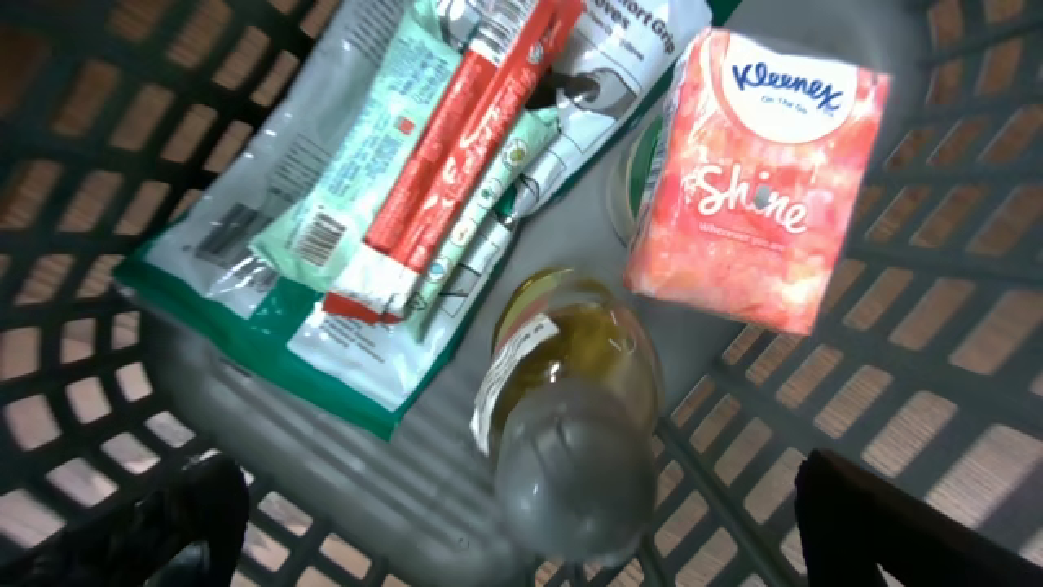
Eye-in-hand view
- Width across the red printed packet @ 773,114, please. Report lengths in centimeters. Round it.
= 5
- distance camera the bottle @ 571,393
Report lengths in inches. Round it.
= 4
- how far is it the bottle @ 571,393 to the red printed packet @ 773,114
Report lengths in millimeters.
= 92
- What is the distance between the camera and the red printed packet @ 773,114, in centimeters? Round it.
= 14
